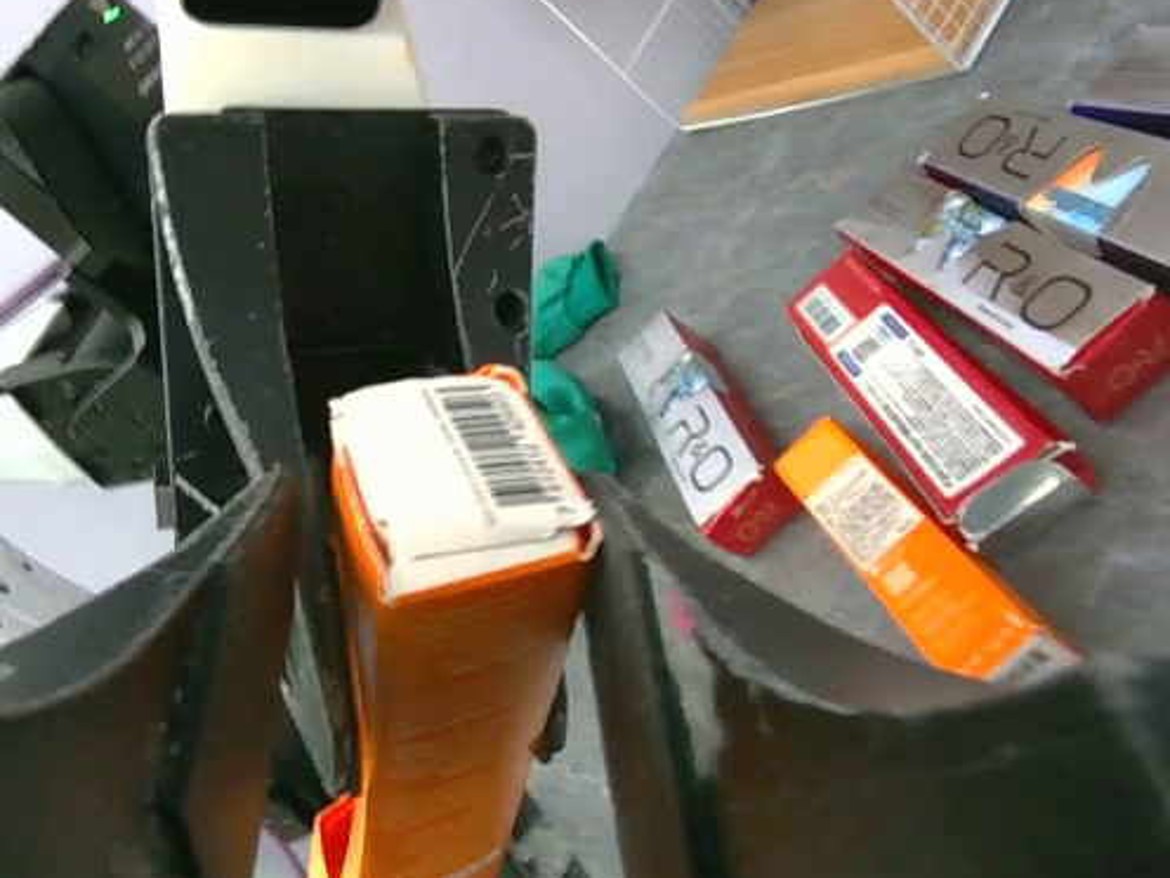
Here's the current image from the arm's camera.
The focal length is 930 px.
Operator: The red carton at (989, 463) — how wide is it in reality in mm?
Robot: Approx. 51 millimeters
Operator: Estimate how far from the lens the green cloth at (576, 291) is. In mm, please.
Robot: Approx. 791 millimeters
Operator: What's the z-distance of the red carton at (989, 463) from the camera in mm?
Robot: Approx. 366 millimeters
